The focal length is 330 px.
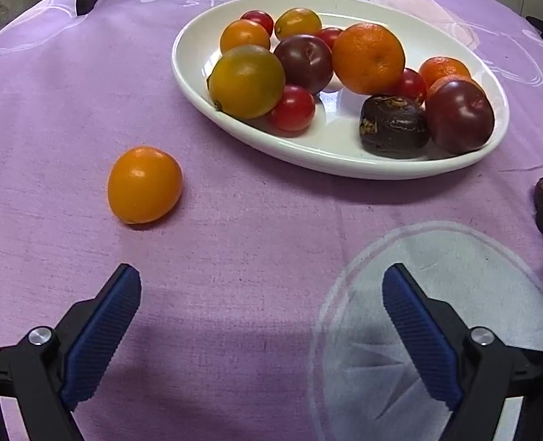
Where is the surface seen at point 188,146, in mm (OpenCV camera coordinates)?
(-49, -43, 187)

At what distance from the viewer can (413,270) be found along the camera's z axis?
0.152 meters

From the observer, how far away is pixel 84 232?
0.493ft

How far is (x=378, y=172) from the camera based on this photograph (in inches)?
5.68

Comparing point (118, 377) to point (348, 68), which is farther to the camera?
point (348, 68)

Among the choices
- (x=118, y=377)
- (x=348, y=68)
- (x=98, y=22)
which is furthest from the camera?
(x=98, y=22)

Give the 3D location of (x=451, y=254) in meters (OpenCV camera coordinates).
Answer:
(0.096, 0.021, 0.158)

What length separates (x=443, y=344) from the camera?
0.242 feet

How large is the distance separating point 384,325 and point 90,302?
11.7 cm

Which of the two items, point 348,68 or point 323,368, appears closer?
point 323,368

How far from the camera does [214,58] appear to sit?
23.0cm

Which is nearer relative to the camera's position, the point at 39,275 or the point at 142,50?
the point at 39,275

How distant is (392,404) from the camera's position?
0.381 ft

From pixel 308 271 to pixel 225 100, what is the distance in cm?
8.9

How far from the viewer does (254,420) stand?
0.111m

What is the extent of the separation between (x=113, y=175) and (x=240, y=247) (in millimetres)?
69

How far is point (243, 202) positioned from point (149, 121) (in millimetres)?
90

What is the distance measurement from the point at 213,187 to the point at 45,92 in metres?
0.179

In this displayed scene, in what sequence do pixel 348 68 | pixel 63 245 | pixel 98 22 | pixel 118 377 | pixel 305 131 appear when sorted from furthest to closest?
pixel 98 22
pixel 305 131
pixel 348 68
pixel 63 245
pixel 118 377

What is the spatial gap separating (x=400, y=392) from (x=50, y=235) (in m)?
0.183

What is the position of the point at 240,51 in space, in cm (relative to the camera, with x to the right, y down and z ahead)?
(-1.5, -8.3, 14.7)

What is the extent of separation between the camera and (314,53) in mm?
183

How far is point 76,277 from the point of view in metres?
0.137
